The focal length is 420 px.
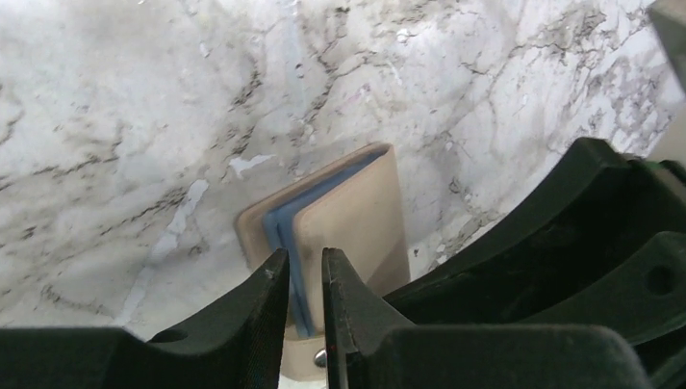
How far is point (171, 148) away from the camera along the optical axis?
0.468 feet

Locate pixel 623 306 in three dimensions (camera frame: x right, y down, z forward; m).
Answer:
(0.076, 0.030, 0.114)

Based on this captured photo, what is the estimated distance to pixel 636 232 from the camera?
13.8 cm

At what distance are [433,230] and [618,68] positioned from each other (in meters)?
0.258

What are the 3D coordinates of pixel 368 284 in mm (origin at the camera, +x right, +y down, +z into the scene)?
(12, 42, 195)

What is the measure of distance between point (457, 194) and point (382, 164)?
94mm

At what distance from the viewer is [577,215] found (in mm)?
149

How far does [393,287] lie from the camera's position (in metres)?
0.213

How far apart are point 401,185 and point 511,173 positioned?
11.7cm

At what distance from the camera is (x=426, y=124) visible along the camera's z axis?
22.8 centimetres

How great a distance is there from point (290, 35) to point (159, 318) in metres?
0.120

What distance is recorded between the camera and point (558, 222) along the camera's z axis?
15.0 cm

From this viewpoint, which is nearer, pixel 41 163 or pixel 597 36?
pixel 41 163

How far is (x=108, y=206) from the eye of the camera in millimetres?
134

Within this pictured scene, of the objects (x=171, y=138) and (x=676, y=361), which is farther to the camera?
(x=171, y=138)

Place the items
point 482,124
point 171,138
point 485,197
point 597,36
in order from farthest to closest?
point 597,36 → point 485,197 → point 482,124 → point 171,138

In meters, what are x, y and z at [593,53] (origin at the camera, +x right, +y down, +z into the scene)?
(0.197, -0.111, 0.337)

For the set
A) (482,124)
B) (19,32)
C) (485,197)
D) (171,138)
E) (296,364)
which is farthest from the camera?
(485,197)

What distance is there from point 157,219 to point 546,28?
269 mm

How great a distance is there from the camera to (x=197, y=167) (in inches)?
5.93

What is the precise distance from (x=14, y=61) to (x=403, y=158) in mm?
167

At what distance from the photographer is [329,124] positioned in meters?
0.185

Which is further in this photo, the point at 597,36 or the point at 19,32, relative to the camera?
the point at 597,36
